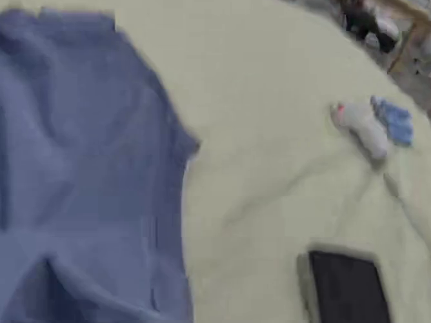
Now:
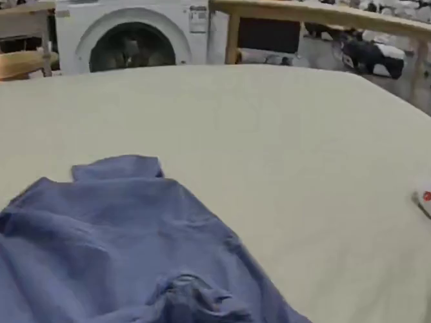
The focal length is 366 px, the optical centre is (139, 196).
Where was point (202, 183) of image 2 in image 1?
[145, 45]
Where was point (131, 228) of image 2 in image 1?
[75, 54]
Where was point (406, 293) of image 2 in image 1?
[288, 156]
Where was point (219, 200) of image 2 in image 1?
[155, 57]
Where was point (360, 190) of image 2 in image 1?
[282, 86]
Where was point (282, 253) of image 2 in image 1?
[192, 100]
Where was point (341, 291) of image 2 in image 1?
[231, 136]
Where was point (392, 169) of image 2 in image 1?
[320, 85]
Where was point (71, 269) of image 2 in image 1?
[20, 69]
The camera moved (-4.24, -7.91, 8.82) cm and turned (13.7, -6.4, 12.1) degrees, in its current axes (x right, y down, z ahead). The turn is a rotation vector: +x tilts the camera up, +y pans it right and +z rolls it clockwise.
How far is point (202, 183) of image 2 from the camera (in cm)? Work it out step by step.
Same point in image 1: (145, 45)
Lens distortion: too large to triangulate
Estimated depth ≈ 43.2 cm
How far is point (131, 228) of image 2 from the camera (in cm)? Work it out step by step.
Same point in image 1: (75, 54)
Lens distortion: too large to triangulate
Estimated depth ≈ 33.7 cm
